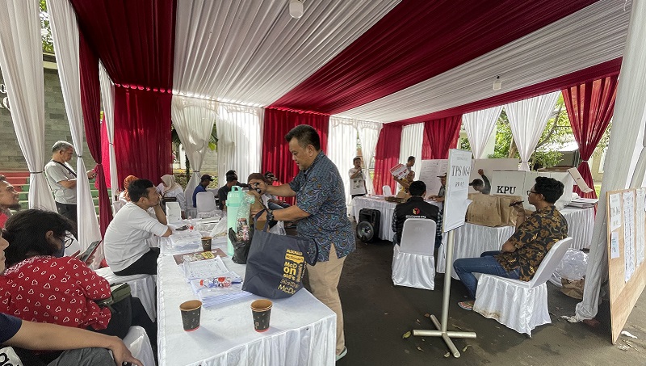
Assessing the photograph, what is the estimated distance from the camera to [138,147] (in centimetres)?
503

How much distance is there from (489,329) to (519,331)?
230 mm

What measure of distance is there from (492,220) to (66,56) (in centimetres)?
482

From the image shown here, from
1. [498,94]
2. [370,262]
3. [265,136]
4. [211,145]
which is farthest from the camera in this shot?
[211,145]

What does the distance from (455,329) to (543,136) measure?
10.4m

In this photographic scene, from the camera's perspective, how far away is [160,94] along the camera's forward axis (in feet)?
16.8

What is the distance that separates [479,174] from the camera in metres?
4.39

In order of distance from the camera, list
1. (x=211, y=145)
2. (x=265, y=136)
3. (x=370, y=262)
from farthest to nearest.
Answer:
1. (x=211, y=145)
2. (x=265, y=136)
3. (x=370, y=262)

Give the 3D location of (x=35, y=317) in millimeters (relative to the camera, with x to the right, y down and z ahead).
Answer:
(-1158, 541, 1035)

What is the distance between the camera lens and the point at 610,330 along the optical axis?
2.24m

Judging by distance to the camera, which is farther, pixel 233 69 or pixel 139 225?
pixel 233 69

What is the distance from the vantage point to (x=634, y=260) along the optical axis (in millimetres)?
2514

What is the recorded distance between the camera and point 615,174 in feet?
7.48

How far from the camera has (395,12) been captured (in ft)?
7.77

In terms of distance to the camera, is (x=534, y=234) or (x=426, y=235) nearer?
(x=534, y=234)

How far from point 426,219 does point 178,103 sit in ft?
17.6

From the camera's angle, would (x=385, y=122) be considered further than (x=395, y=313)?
Yes

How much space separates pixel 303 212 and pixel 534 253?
2.04 metres

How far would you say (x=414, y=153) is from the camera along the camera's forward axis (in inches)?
342

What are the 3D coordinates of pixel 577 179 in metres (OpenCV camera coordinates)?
(3.71, -0.05, 3.74)

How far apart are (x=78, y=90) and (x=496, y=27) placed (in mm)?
4441

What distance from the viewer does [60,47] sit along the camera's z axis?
241 cm

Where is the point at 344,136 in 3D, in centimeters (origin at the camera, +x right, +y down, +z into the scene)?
(66, -142, 790)
